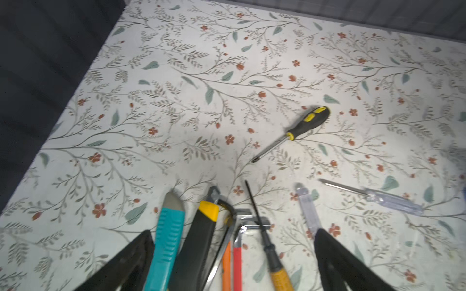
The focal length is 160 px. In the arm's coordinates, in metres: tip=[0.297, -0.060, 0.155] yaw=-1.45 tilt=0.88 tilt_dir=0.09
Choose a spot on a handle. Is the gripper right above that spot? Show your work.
Handle: at (319, 114)
Where the gripper would land: (228, 230)
Offset right in the image ≈ 0.150 m
Offset up in the image ≈ 0.161 m
Image right, in the arm's axes = (cos(yaw), sin(yaw)) = (cos(-1.45), sin(-1.45)) = (0.121, -0.993)
Image up, in the arm's axes = (-sin(yaw), cos(yaw)) = (0.993, 0.121)
Move = offset right × image right + offset up × image up = 0.150 × (0.121, -0.993) + 0.161 × (0.993, 0.121) = (0.178, -0.129) m
Goal = tip + move = (0.297, -0.060) + (0.178, -0.129) = (0.475, -0.189) m
Distance to move = √(0.178² + (-0.129)²) = 0.220 m
Lined up (within 0.02 m)? 0.220 ≥ 0.02, so no
